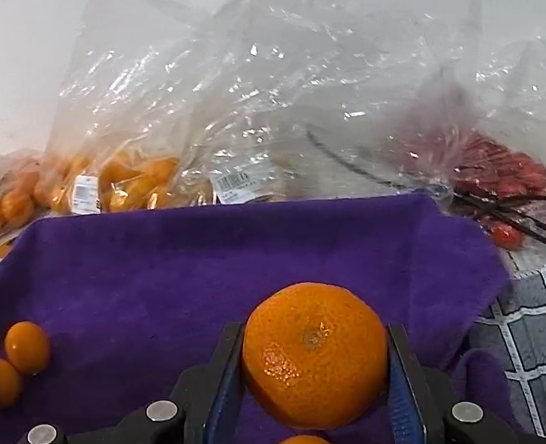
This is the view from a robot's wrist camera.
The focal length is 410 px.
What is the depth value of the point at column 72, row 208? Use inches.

14.6 in.

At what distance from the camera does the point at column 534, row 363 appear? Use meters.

0.176 m or so.

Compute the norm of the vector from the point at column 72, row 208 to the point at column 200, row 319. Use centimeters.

Looks like 21.1 cm.

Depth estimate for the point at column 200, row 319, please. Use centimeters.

It's 24.7 cm away.

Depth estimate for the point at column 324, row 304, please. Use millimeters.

Approximately 103 mm.

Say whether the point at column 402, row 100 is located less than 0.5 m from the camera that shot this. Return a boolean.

True

